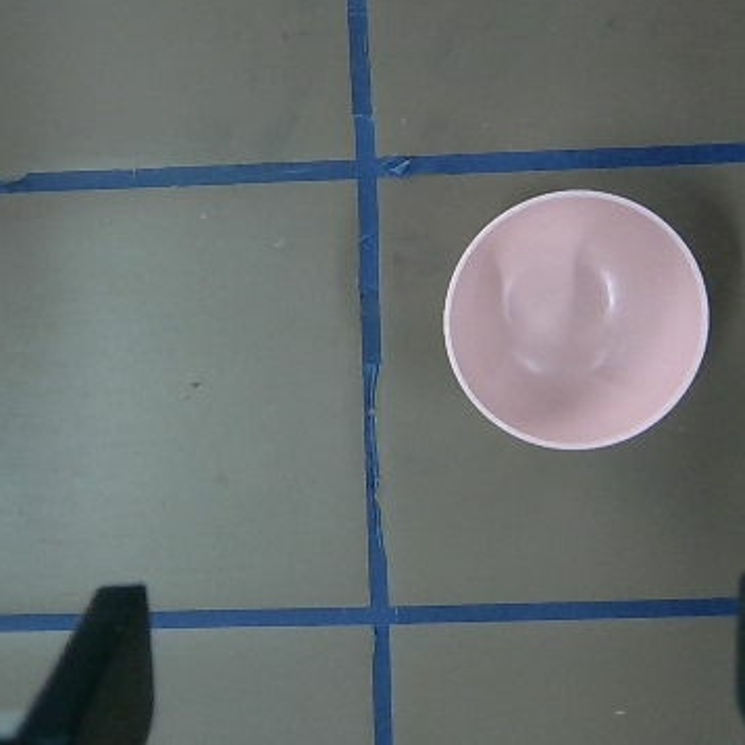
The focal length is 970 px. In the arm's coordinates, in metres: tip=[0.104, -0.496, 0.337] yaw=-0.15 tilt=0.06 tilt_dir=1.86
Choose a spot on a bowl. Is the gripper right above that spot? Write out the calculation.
Bowl: at (577, 302)
Where the gripper would land: (412, 334)
Gap right in the picture ~ 0.083 m
Gap up in the picture ~ 0.016 m
Picture right, in the arm's axes = (cos(yaw), sin(yaw)) = (cos(-0.15), sin(-0.15)) = (0.989, -0.149)
Picture up, in the arm's axes = (-sin(yaw), cos(yaw)) = (0.149, 0.989)
Move = gap right * picture right + gap up * picture up = 0.083 * (0.989, -0.149) + 0.016 * (0.149, 0.989) = (0.084, 0.003) m
Goal = tip + move = (0.104, -0.496) + (0.084, 0.003) = (0.188, -0.493) m
Distance to move = sqrt(0.084**2 + 0.003**2) = 0.084 m
Lined up (within 0.02 m)? 0.084 >= 0.02, so no
